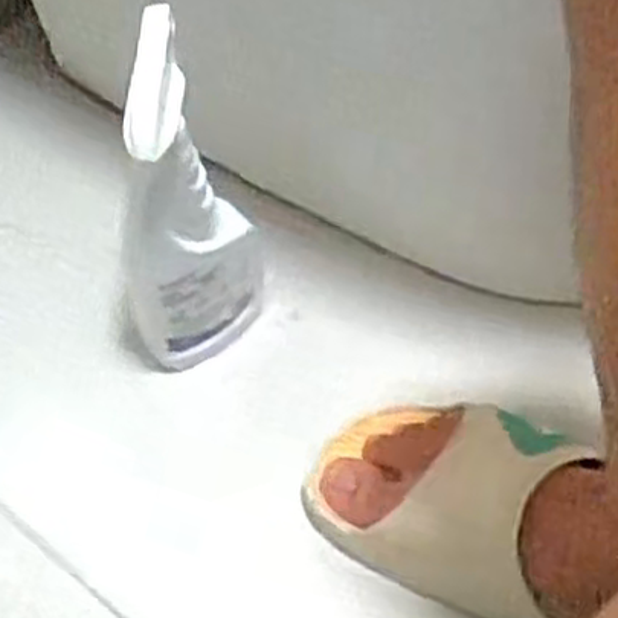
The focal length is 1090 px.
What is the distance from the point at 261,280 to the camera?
79.9 centimetres

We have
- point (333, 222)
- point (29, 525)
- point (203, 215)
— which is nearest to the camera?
point (203, 215)

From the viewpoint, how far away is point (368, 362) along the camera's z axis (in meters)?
0.794

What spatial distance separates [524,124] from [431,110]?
59 millimetres

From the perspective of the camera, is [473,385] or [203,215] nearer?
[203,215]

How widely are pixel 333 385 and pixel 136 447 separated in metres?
0.149

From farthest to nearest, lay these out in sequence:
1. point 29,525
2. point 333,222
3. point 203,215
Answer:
point 333,222 → point 29,525 → point 203,215

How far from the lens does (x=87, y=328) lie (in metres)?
0.806

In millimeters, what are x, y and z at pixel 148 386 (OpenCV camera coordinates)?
(-117, 57, 785)

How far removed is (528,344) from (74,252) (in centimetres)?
35.0

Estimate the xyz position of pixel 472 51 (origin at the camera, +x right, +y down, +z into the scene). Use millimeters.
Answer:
(91, -144, 616)

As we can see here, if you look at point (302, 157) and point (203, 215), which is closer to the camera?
point (203, 215)

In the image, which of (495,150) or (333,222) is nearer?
(495,150)

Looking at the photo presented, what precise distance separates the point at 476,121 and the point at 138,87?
214mm

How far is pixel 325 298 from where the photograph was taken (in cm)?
80.4

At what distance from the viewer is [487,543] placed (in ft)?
2.159

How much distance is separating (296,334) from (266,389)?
47 mm

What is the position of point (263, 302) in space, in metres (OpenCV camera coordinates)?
(-0.034, -0.004, 0.798)

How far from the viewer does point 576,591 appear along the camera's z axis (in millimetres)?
603

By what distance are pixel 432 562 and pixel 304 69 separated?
320 millimetres

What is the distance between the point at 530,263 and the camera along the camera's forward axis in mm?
773

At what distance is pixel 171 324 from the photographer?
0.727 m

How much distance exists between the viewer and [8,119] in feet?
2.875
